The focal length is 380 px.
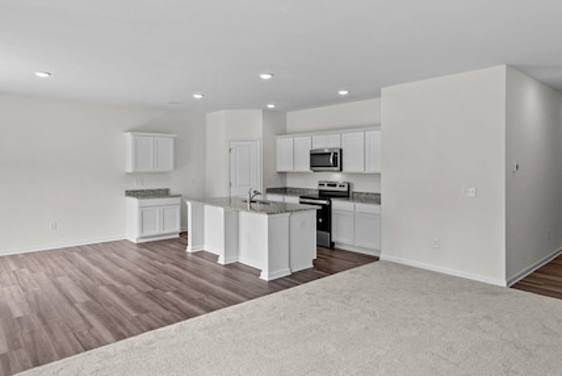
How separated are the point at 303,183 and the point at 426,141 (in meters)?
3.17

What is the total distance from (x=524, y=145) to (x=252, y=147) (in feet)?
15.3

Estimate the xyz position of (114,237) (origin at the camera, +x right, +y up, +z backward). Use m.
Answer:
(-3.09, -0.90, -7.04)

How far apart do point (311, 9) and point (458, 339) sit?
2.84 meters

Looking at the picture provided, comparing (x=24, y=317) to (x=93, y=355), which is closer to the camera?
(x=93, y=355)

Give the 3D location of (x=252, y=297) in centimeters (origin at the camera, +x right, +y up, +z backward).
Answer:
(-31, -118, -416)

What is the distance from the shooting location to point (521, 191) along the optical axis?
4.76m

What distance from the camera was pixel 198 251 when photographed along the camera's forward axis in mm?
6249

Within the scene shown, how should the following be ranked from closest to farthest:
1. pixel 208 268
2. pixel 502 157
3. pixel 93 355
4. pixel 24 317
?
pixel 93 355 → pixel 24 317 → pixel 502 157 → pixel 208 268

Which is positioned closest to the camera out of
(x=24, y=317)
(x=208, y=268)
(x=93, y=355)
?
(x=93, y=355)

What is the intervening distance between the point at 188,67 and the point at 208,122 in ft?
12.6

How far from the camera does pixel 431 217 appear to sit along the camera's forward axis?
5.09m

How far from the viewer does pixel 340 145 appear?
21.7ft

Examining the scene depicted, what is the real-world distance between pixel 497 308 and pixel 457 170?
1718mm

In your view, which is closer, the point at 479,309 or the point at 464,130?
the point at 479,309

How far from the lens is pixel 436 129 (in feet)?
16.2

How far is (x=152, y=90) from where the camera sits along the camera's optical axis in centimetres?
556

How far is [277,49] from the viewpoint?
3.70m

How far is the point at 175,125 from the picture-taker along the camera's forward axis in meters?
7.74

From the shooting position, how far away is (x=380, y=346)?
9.91 ft

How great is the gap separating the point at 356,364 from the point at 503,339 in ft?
4.33

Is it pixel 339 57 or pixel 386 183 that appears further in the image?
pixel 386 183

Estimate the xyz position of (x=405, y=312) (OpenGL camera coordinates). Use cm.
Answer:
(119, -118, -371)
